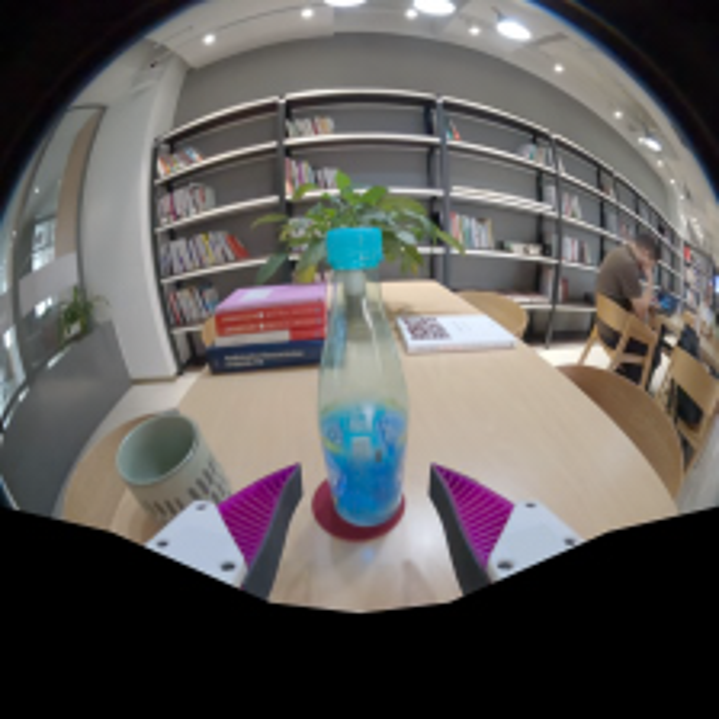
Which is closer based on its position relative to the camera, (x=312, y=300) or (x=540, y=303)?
(x=312, y=300)

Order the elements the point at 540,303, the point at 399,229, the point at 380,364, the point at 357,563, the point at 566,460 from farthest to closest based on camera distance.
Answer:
1. the point at 540,303
2. the point at 399,229
3. the point at 566,460
4. the point at 357,563
5. the point at 380,364

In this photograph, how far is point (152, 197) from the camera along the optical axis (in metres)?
1.377

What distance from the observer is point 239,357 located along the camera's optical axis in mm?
474

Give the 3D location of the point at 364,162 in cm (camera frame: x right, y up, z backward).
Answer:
(2.8, 145.7, -170.9)

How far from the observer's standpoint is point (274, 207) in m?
1.807

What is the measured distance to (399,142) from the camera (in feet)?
5.013

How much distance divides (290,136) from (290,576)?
2.198 metres

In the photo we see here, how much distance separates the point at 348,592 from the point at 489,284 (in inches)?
98.00

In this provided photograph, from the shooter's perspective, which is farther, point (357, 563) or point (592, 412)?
point (592, 412)

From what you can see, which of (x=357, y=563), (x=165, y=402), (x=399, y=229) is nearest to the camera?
(x=357, y=563)

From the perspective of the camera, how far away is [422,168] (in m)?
1.750

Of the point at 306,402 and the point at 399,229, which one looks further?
the point at 399,229

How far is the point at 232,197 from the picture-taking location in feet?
5.657

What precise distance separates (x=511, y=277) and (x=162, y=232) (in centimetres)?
301.5

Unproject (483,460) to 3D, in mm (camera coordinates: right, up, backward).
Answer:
(136, -113, -276)

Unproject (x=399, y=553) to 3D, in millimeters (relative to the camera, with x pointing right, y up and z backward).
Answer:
(32, -162, -189)

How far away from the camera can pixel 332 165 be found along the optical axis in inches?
67.09

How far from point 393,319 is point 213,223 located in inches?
75.06

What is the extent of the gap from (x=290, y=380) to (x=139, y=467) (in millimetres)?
289

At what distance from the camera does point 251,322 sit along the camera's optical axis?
46.4 centimetres

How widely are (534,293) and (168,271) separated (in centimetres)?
316.8

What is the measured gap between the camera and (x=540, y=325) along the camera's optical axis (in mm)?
2379
